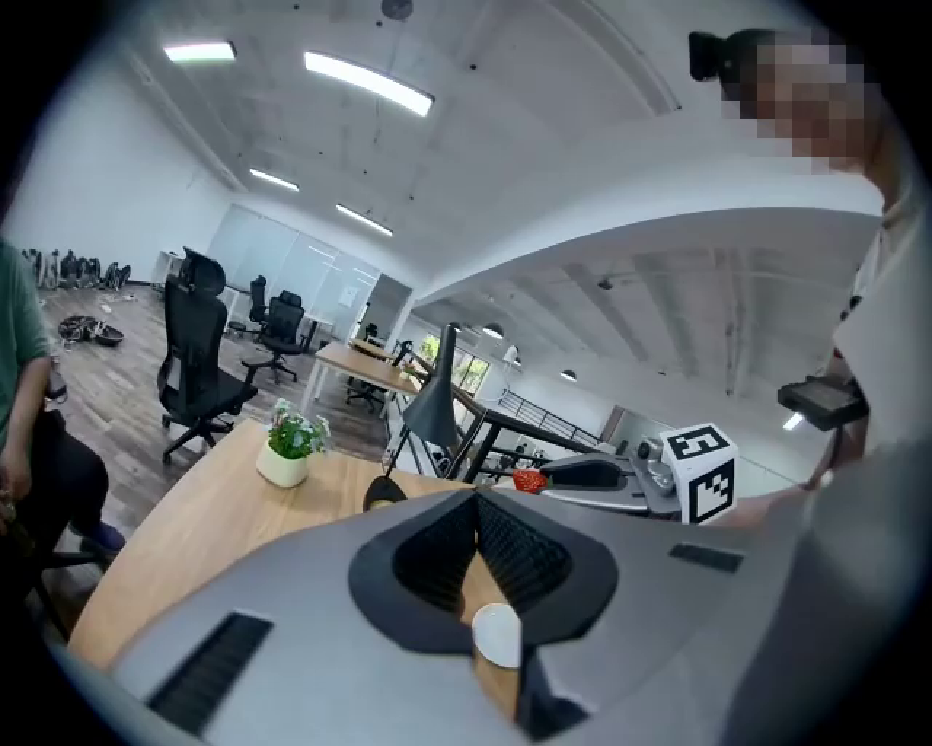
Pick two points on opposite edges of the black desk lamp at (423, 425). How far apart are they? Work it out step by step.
True size ~ 13.2 cm
Edge pixels: (402, 415), (456, 440)
Size in pixels = sqrt((456 - 402)**2 + (440 - 415)**2) = 60 px
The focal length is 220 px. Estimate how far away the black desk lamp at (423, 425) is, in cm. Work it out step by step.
Distance from the camera = focal length * true size / size in pixels = 220 * 13.2 / 60 = 48.4 cm
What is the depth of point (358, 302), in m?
4.626
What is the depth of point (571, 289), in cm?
351.1
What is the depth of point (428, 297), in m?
4.322
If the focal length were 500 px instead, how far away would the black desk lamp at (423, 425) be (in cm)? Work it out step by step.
Distance from the camera = focal length * true size / size in pixels = 500 * 13.2 / 60 = 110.0 cm
